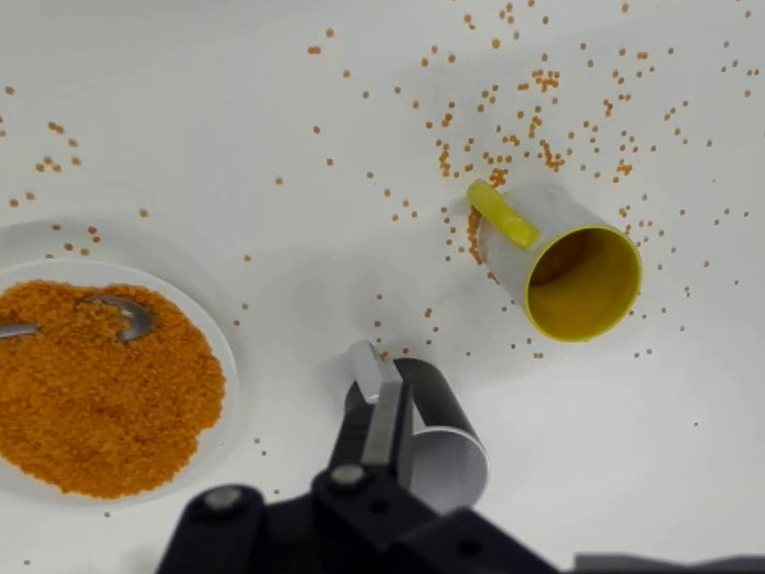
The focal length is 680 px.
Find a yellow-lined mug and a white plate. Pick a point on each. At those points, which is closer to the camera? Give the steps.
Yellow-lined mug: pixel (578, 283), depth: about 49.9 cm
White plate: pixel (83, 273), depth: about 42.3 cm
Compare the depths: 42.3 < 49.9
Closer: white plate
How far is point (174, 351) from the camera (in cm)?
46.0
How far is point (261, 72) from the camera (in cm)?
41.2
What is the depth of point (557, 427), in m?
0.605
